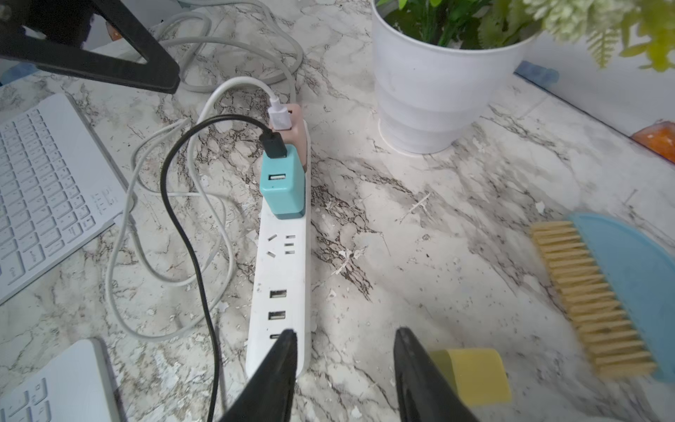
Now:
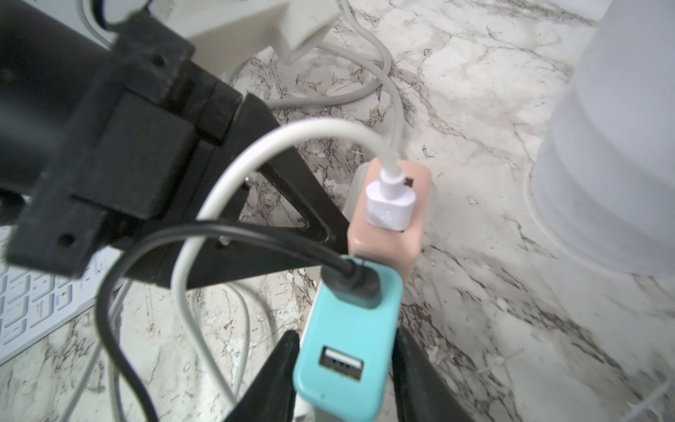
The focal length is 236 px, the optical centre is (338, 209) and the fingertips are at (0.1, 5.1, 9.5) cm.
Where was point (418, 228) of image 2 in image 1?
[297, 127]
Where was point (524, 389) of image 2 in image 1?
[370, 209]
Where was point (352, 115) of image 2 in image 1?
[277, 91]
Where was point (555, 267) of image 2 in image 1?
[389, 157]
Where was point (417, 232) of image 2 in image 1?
[297, 128]
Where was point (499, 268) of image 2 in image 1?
[362, 162]
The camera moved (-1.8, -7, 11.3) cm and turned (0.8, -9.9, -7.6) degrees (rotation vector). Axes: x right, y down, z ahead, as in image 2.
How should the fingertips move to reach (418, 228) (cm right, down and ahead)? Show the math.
In image 1: (297, 127)
Lens distortion: small, but non-square pixels can throw off triangulation
Depth by eye ≈ 8.2 cm
Right of the camera = (x - centre x) × depth / focal length = (418 - 338) × 8.2 / 236 = 2.8 cm
Down from the camera = (y - centre y) × depth / focal length = (228 - 209) × 8.2 / 236 = 0.7 cm
Offset = (right, down, depth) - fingertips = (2.8, 0.7, 8.2) - (0.1, 5.1, 9.5) = (2.7, -4.4, -1.3) cm
Between the fingers? no
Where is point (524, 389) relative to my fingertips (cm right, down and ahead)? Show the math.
In image 1: (370, 209)
Lens distortion: small
With the camera's turn undone = (370, 209) rotated by (-0.8, 9.9, 7.6) degrees = (412, 220)
Shift in y = 220 - 389 = -169 px
Pixels from centre = 220 - 209 = 11 px
Depth = (focal length × move down - pixels from centre × move ahead) / shift = (236 × (-7) - 11 × 11.3) / (-169) = (-1652 - 124.3) / (-169) = -1776.3 / (-169) = 10.5 cm
Right of the camera ≈ 8.3 cm
Down from the camera ≈ 7.5 cm
Offset = (right, down, depth) - fingertips = (8.3, 7.5, 10.5) - (0.1, 5.1, 9.5) = (8.2, 2.4, 1.0) cm
Between the fingers? no
